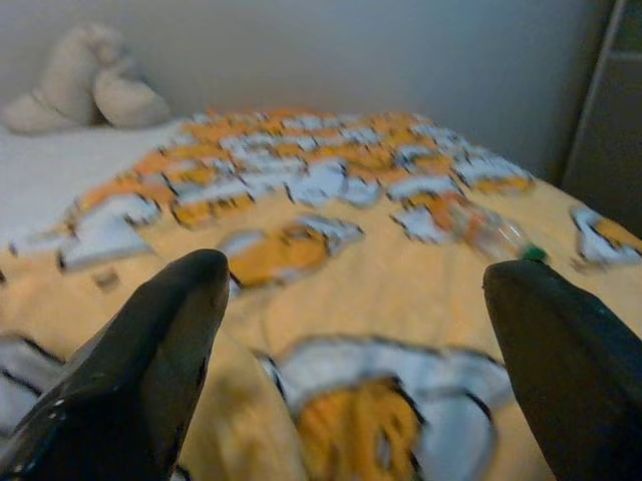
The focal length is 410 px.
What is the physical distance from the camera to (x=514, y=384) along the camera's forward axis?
0.090 m

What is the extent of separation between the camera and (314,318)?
41.1cm

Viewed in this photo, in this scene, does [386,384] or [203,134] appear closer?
[386,384]

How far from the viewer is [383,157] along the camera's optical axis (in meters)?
0.876

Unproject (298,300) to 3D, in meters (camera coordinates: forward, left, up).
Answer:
(0.433, 0.027, -0.061)

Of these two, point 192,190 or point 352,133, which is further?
point 352,133

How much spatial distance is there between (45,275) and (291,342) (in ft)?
0.772

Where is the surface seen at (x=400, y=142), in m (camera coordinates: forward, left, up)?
(1.005, -0.188, 0.243)

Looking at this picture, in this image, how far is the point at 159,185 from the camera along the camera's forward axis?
0.742 metres

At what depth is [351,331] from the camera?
397mm

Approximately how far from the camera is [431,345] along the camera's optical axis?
0.387m

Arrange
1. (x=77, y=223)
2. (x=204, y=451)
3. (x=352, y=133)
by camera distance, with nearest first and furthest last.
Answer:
(x=204, y=451) < (x=77, y=223) < (x=352, y=133)

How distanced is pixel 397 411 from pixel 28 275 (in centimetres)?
39.2

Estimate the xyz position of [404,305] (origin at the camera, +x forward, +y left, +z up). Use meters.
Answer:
(0.427, -0.084, -0.066)

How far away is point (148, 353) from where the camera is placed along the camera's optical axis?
0.203 ft

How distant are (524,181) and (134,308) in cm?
79.5

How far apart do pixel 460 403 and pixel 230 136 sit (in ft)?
3.047

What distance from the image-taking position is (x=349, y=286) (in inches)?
17.95

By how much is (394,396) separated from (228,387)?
0.145 metres

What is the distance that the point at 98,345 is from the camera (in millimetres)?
63

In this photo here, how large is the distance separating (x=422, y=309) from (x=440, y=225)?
18.3 centimetres

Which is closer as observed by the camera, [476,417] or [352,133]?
[476,417]

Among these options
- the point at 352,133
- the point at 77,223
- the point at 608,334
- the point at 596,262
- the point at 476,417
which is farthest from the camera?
the point at 352,133
